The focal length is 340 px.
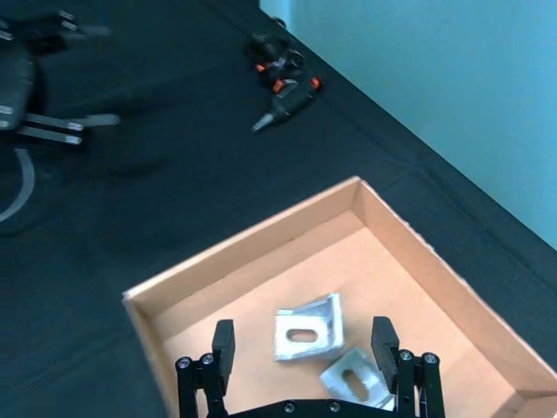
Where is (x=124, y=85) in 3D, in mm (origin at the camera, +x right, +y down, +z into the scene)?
(-186, -150, 412)

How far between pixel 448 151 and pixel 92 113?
2.053 feet

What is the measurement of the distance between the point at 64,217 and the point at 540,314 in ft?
1.325

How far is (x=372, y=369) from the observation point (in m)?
0.234

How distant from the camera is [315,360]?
0.239 m

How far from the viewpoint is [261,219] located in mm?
310

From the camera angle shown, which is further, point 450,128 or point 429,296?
point 450,128

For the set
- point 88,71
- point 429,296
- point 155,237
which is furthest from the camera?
point 88,71

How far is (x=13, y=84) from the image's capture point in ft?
0.741

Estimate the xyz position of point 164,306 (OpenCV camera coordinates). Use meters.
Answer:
(-0.082, 0.071, 0.250)

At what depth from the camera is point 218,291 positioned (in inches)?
10.47

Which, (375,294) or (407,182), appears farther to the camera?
(407,182)

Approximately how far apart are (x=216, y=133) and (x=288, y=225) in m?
0.155

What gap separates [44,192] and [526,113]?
653 millimetres

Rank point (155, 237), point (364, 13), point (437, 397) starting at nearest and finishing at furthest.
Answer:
point (437, 397) < point (155, 237) < point (364, 13)

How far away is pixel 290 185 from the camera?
0.335 metres

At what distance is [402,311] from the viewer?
0.263 m

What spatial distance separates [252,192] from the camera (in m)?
0.327

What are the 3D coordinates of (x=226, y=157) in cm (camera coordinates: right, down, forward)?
(-5.2, -5.4, 35.3)

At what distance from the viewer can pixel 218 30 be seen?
19.56 inches

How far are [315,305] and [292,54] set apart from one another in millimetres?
285

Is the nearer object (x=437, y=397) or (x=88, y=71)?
(x=437, y=397)

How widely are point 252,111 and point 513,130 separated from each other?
1.460 feet
